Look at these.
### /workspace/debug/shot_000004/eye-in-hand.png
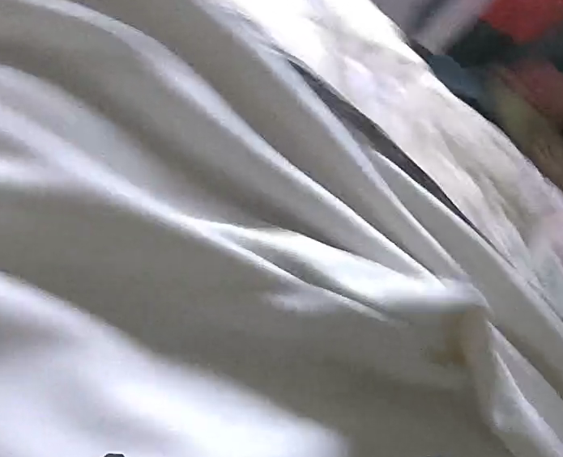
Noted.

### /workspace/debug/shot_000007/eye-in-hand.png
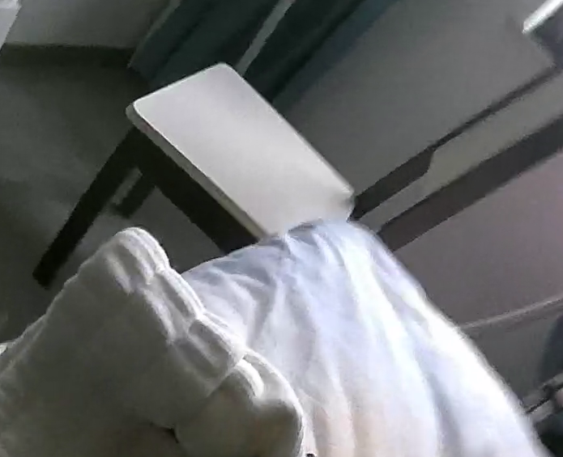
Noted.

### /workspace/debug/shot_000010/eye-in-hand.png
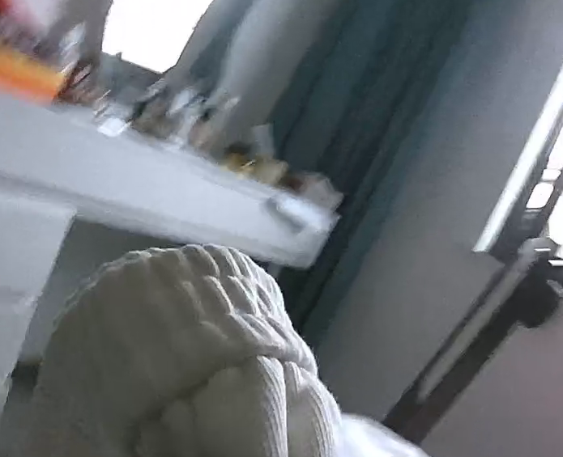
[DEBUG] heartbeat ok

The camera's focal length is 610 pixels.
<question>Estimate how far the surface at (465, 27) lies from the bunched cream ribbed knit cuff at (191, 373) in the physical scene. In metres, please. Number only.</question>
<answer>1.969</answer>
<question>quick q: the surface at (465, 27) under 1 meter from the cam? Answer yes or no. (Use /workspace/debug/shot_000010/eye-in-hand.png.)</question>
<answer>No</answer>
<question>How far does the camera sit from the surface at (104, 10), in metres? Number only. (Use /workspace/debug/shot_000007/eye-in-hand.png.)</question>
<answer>1.592</answer>
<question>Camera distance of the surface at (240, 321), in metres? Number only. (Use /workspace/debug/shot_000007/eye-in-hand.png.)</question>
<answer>0.356</answer>
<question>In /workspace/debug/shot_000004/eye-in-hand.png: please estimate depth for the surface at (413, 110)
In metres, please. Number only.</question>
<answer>0.573</answer>
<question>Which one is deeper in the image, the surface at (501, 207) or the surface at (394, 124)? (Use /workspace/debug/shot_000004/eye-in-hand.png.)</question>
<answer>surface at (501, 207)</answer>
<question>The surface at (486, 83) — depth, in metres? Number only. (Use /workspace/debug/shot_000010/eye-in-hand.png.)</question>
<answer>1.796</answer>
